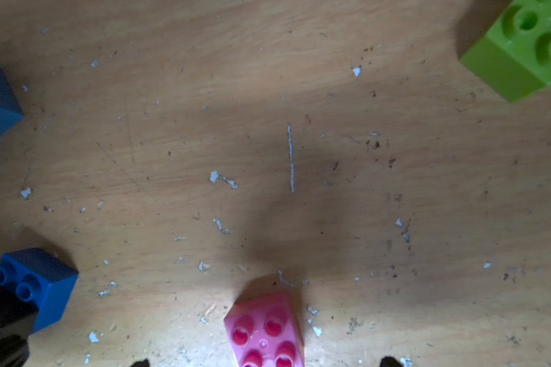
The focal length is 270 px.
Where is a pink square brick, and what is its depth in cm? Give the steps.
Location: (261, 322)
Edges: (231, 346), (298, 329)
Span in the image = sqrt((298 - 231)^2 + (346 - 329)^2) = 69 px
Actual span: about 3.2 cm
Depth = focal length * actual span / span in the image = 270 * 3.2 / 69 = 12.5 cm
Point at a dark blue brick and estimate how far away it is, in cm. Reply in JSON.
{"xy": [29, 273], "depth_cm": 14.0}
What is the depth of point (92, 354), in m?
0.159
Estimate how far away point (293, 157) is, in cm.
13.7
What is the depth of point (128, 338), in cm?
15.6
